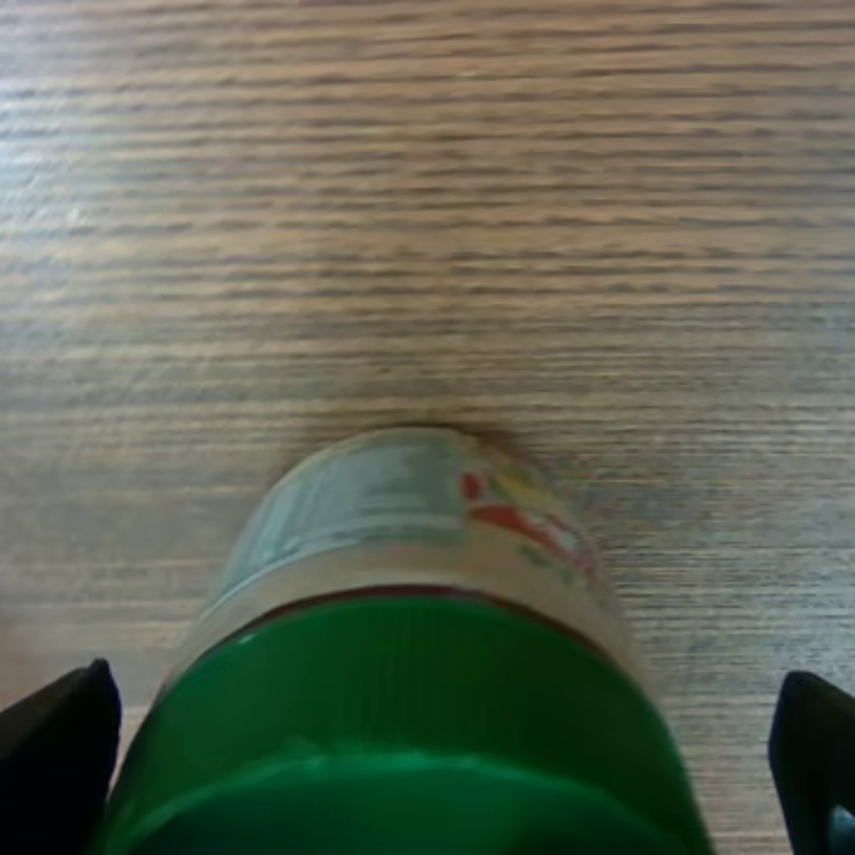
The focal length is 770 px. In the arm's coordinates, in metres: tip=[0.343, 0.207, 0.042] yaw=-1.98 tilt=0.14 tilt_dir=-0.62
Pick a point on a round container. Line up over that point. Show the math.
Round container: pixel (400, 711)
Going straight down, the gripper lands at: (436, 529)
Error right in the picture ≈ -0.004 m
Error up in the picture ≈ 0.017 m, ignoring height (the point only appears below the landing spot because of the viewpoint)
Picture right, in the arm's axes = (cos(yaw), sin(yaw)) = (cos(-1.98), sin(-1.98)) = (-0.398, -0.917)
Picture up, in the arm's axes = (-sin(yaw), cos(yaw)) = (0.917, -0.398)
Move = error right × picture right + error up × picture up = -0.004 × (-0.398, -0.917) + 0.017 × (0.917, -0.398) = (0.017, -0.003) m
Goal = tip + move = (0.343, 0.207) + (0.017, -0.003) = (0.360, 0.204) m
Distance to move = √(0.017² + (-0.003)²) = 0.017 m
Already lined up (within 0.02 m)? 0.017 < 0.02, so yes
